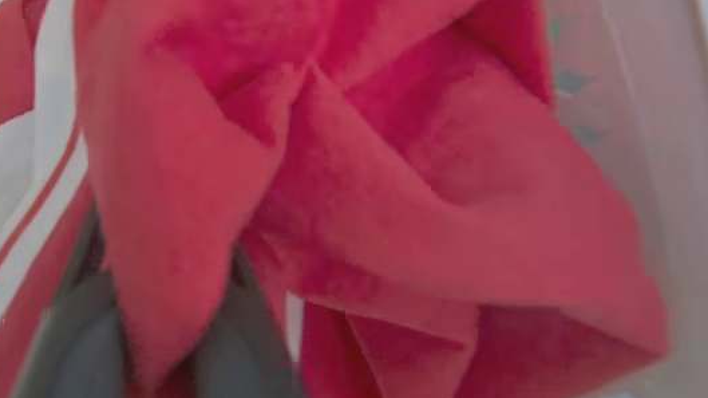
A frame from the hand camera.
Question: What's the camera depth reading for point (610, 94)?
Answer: Approximately 15.2 cm.

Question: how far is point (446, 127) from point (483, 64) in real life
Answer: Just about 1.7 cm.

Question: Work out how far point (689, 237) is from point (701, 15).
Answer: That's roughly 4.5 cm.

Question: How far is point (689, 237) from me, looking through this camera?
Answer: About 15.3 cm from the camera.

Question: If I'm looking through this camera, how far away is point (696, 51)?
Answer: About 13.9 cm from the camera.

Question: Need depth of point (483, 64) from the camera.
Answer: About 13.6 cm from the camera.

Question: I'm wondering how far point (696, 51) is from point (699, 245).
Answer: About 3.9 cm apart.

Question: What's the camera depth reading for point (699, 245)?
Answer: Roughly 15.2 cm.

